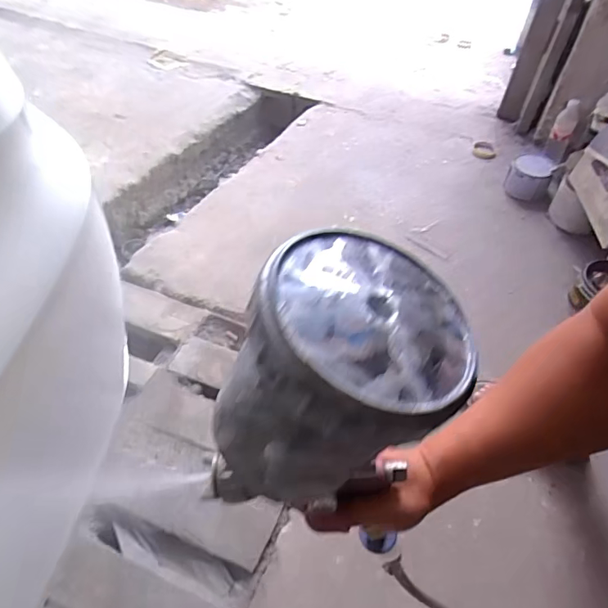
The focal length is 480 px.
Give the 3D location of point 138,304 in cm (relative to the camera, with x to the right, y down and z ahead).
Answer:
(-39.6, 0.2, 115.7)

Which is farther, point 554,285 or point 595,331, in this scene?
point 554,285

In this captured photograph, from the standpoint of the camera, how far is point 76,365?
54.4 cm

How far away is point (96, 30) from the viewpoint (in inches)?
87.56

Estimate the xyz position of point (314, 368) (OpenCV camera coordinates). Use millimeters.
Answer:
(4, 23, 167)

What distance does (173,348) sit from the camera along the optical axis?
1077 millimetres

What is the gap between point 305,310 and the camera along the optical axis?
18.1cm

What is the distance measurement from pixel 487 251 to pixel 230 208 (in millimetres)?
755

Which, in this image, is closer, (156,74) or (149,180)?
(149,180)

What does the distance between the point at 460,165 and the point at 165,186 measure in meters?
1.01

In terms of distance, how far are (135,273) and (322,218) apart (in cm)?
55.1

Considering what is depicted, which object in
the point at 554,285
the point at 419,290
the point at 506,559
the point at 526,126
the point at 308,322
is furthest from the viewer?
the point at 526,126

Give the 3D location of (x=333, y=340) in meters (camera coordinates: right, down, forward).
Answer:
(0.011, 0.014, 0.177)

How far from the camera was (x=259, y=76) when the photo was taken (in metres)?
1.95

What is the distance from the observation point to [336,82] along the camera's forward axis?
2.00m

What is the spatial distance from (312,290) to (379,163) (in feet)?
4.99

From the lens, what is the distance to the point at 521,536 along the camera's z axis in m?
0.84

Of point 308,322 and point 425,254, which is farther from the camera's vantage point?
point 425,254

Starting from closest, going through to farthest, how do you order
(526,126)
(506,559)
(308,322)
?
(308,322), (506,559), (526,126)

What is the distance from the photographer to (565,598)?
30.81 inches

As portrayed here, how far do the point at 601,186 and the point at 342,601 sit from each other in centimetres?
108.7

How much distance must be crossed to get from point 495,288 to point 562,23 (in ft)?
3.13

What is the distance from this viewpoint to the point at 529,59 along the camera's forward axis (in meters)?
1.66
